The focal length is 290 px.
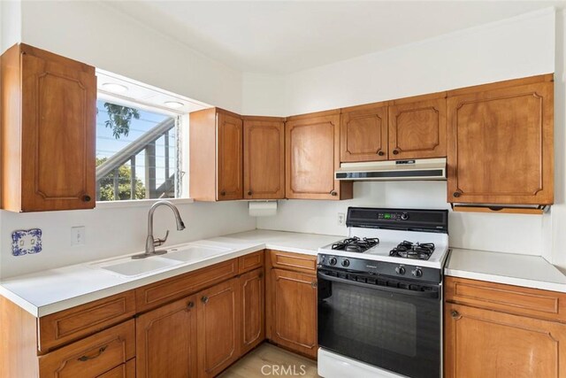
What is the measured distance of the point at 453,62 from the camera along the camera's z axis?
214 centimetres

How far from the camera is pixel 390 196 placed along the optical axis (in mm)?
2488

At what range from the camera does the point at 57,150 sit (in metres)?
1.47

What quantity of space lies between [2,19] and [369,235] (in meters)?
2.82

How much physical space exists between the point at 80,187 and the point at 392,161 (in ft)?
6.78

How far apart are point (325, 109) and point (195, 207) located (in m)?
1.51

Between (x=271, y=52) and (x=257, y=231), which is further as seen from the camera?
(x=257, y=231)

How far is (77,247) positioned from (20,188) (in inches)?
22.3

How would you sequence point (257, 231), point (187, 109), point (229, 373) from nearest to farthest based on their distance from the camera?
point (229, 373) → point (187, 109) → point (257, 231)

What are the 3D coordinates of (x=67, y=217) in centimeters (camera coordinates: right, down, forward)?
(-132, 17, 175)

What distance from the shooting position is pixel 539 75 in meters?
1.79

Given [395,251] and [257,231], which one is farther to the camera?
[257,231]

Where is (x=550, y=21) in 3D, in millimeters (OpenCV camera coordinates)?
(1721, -1075, 1839)

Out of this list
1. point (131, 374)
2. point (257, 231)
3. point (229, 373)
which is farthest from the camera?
point (257, 231)

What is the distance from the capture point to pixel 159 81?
210 cm

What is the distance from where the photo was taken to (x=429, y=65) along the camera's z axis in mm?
2234

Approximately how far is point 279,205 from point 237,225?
1.64 feet

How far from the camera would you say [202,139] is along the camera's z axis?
2.52 m

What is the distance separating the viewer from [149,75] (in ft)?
6.68

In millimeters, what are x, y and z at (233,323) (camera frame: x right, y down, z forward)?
(-374, 1007, 2141)

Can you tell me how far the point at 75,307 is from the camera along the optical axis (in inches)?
49.8

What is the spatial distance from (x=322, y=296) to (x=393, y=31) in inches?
79.6

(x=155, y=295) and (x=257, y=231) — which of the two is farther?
(x=257, y=231)
